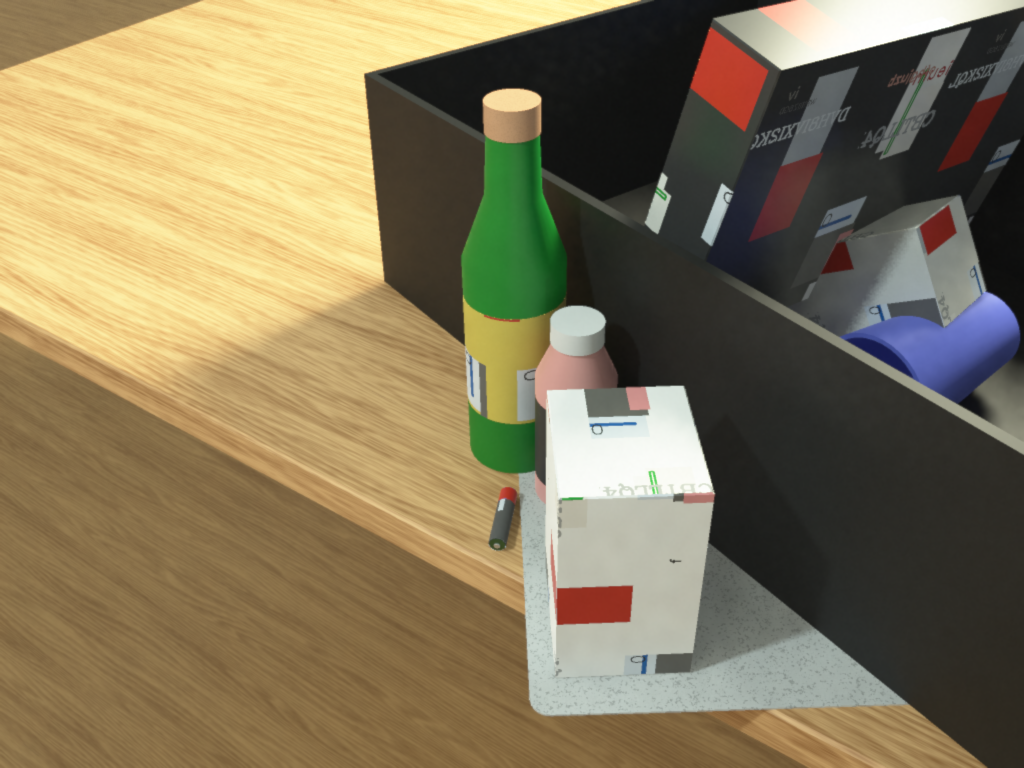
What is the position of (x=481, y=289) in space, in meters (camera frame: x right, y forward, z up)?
(-0.017, 0.596, 0.052)

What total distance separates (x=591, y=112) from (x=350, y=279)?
0.799 feet

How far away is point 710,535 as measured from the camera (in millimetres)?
615

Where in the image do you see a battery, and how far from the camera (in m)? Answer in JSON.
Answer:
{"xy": [502, 519], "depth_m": 0.624}

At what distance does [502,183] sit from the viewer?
56.7cm

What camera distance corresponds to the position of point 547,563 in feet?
1.915

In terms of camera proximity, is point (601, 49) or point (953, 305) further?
point (601, 49)

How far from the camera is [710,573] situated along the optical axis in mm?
601

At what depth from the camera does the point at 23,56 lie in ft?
11.513

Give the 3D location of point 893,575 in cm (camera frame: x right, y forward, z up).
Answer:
(17.9, 50.5, -9.0)

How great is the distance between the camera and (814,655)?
55.4cm

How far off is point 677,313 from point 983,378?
242mm

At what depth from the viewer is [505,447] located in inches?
25.89

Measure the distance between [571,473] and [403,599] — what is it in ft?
3.913

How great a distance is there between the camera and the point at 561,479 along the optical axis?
48.0 cm

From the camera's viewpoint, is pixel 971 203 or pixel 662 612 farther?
pixel 971 203

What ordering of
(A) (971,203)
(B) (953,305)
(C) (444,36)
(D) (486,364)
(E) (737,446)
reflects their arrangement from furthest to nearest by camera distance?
(C) (444,36) > (A) (971,203) > (B) (953,305) > (D) (486,364) > (E) (737,446)

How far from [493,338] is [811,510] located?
0.198 m
